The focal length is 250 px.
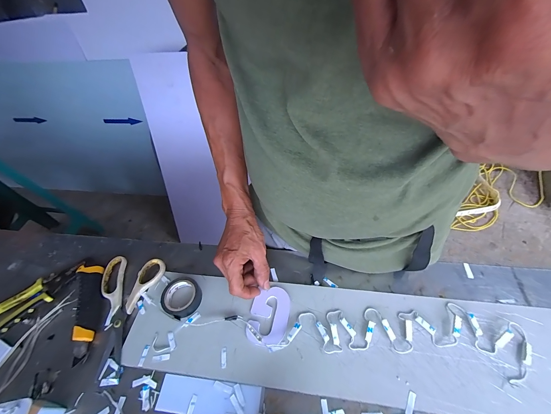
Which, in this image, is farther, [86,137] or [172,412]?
[86,137]

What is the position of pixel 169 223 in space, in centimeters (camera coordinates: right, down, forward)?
(-61.7, 9.5, 144.3)

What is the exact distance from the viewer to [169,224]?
143.6cm

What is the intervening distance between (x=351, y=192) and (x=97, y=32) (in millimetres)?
1392

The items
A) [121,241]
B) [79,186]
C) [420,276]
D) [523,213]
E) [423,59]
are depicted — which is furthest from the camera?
[79,186]

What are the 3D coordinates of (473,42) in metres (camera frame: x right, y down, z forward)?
(0.052, -0.043, 0.065)

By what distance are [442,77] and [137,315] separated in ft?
1.516

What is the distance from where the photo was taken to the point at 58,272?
0.441m

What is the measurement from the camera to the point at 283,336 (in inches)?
13.65

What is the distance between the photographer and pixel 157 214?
1532 mm

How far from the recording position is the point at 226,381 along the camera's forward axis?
0.326 m

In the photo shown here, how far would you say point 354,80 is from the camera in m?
0.176

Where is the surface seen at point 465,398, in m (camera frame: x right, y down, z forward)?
(0.229, 0.230, 0.296)

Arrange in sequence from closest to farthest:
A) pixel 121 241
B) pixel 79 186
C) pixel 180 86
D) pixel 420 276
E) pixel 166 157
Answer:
pixel 420 276, pixel 121 241, pixel 180 86, pixel 166 157, pixel 79 186

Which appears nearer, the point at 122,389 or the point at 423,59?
the point at 423,59

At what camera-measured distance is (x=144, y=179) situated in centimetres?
164.0

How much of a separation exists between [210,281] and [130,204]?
55.88 inches

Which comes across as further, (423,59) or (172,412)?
(172,412)

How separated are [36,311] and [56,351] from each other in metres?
0.081

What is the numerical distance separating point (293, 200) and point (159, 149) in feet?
3.265

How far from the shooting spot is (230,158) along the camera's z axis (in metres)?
0.377

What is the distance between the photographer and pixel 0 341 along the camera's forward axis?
0.372 meters

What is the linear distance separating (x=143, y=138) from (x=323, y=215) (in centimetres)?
162.5
